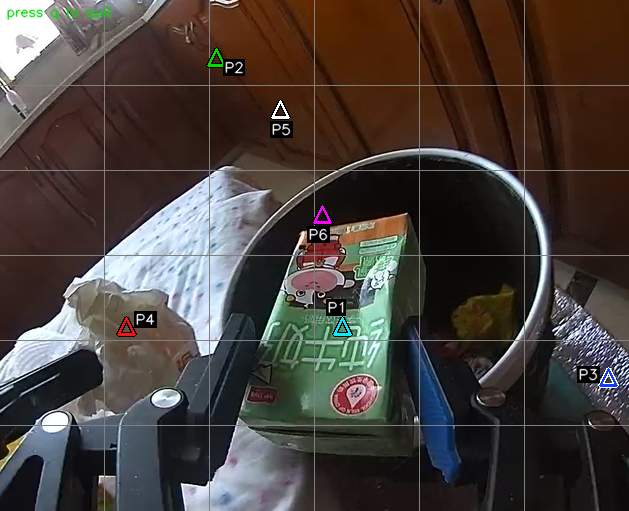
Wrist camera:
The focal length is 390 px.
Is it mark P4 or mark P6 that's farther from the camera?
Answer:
mark P6
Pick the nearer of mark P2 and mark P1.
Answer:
mark P1
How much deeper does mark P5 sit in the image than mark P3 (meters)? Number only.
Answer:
0.705
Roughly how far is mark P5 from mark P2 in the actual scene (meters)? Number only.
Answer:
0.278
